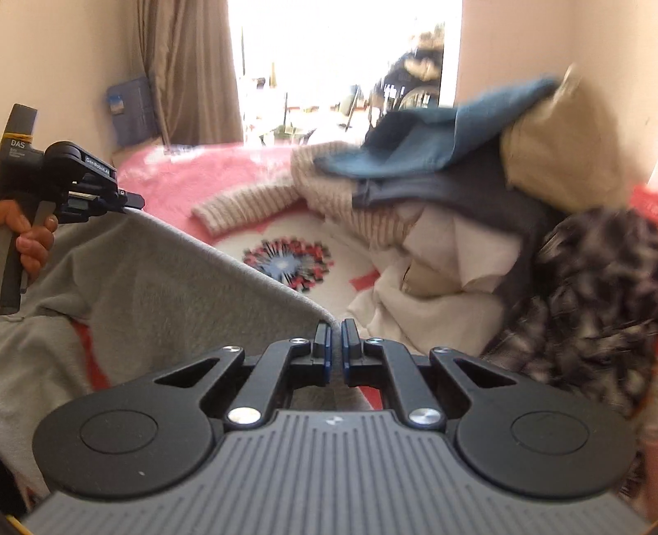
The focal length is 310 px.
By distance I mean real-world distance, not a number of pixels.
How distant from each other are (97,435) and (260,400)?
3.8cm

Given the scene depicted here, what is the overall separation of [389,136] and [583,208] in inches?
12.00

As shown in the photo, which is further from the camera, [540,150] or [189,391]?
[540,150]

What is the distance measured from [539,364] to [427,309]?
11.4 cm

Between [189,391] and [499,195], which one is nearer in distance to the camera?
[189,391]

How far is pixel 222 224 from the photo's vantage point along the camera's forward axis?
439 mm

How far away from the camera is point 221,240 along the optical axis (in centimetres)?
41.5

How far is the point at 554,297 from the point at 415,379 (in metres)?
0.23

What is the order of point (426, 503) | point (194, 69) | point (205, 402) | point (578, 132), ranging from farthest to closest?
point (194, 69), point (578, 132), point (205, 402), point (426, 503)

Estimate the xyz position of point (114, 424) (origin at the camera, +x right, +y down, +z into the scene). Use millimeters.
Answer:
(-45, 31, 45)

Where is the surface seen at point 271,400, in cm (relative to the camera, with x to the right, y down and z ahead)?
(-1.4, 2.7, 6.2)

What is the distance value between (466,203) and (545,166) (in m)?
0.10

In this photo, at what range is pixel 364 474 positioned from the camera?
4.1 centimetres

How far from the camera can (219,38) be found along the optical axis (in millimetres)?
1185

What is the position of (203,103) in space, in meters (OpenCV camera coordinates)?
(-0.723, -0.934, 1.373)

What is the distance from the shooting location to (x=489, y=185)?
26.2 cm

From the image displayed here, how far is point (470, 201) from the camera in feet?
0.85

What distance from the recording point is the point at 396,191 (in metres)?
0.30

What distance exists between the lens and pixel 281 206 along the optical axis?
1.544 ft

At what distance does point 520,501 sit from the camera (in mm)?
32

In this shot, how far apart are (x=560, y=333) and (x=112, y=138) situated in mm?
2020

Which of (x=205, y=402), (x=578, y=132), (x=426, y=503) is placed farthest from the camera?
(x=578, y=132)

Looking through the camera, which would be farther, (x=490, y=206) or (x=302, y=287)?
(x=302, y=287)
